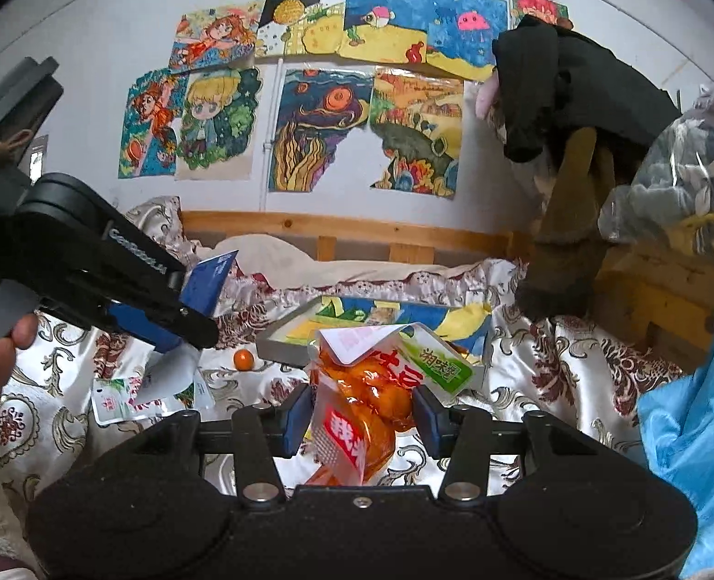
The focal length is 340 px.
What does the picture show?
A black gripper holds a shiny snack package over a bed with patterned bedding, with colorful drawings on the wall behind.
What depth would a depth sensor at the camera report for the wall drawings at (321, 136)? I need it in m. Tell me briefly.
From the lens, the wall drawings at (321, 136) is about 0.897 meters away.
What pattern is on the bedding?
Ornate swirls and floral motifs
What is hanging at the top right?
It is a dark piece of clothing, like a jacket.
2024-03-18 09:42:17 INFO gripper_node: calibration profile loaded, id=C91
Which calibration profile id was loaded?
C91
